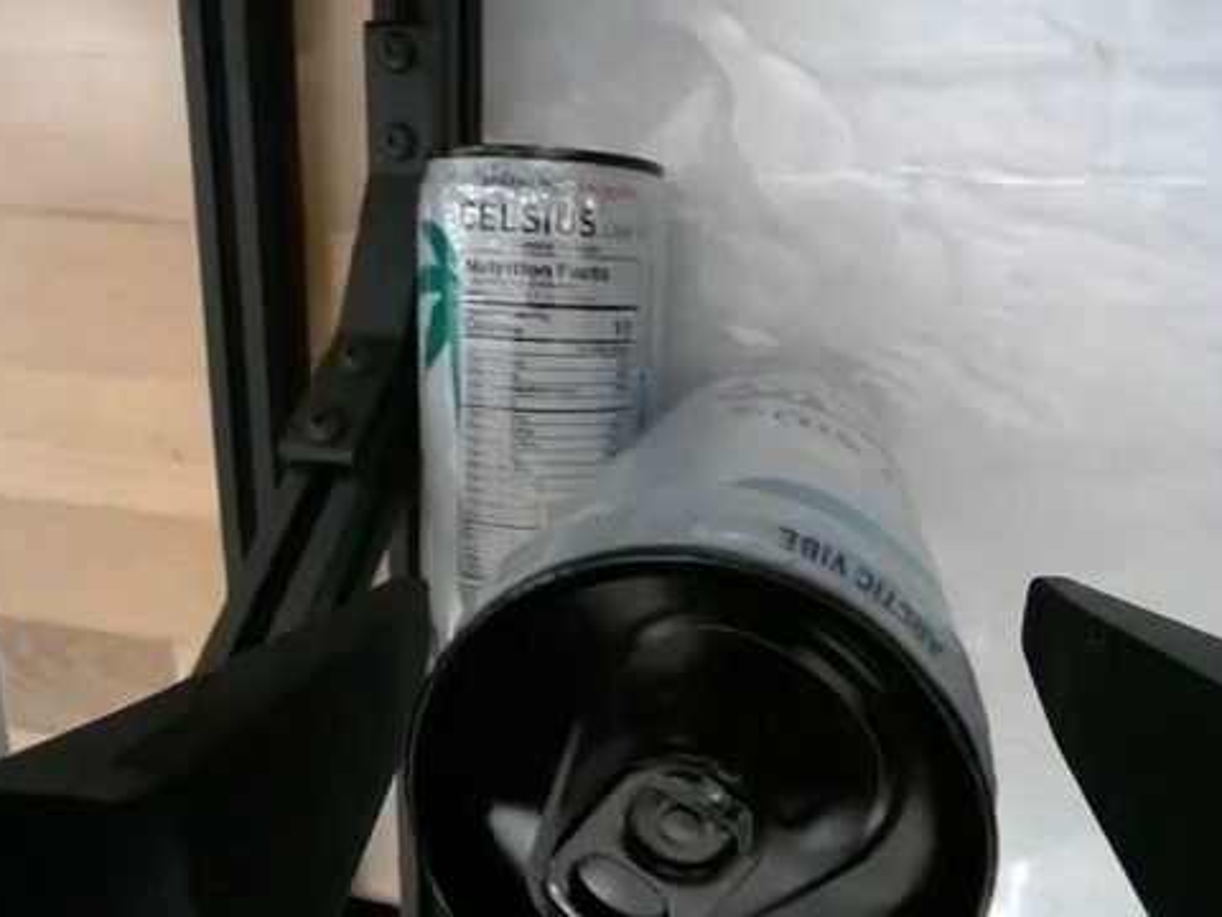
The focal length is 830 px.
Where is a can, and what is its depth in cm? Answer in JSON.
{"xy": [543, 217], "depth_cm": 16.9}
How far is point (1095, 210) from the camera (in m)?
0.19
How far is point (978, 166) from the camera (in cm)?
19.5
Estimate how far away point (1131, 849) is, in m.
0.09
